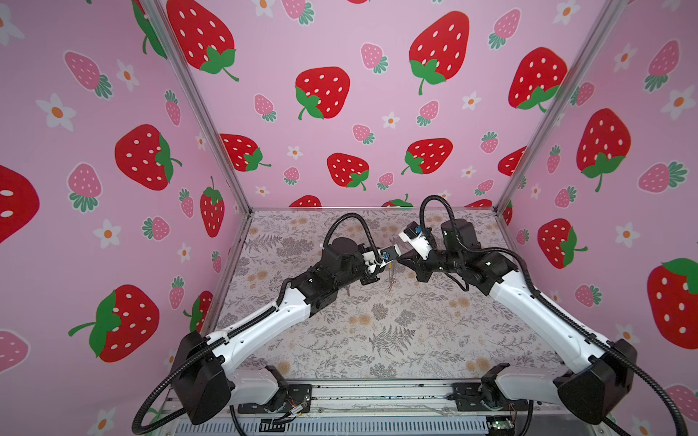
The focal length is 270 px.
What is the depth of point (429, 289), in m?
0.980
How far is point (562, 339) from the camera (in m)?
0.435
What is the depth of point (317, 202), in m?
1.268
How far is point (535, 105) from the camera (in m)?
0.916
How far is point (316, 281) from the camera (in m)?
0.567
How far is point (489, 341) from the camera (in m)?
0.863
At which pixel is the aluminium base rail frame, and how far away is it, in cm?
(389, 407), 74.5 cm
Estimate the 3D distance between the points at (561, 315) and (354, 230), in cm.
81.2
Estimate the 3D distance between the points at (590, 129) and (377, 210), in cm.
77.6
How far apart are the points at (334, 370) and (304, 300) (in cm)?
40.3
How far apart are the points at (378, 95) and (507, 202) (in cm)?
77.8
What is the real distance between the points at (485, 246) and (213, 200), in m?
1.101
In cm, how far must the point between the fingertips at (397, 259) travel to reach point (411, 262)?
4.0
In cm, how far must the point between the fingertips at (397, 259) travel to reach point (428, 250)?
11.0
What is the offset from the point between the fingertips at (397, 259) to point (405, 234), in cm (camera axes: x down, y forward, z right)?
-7.1, -9.6, 0.6
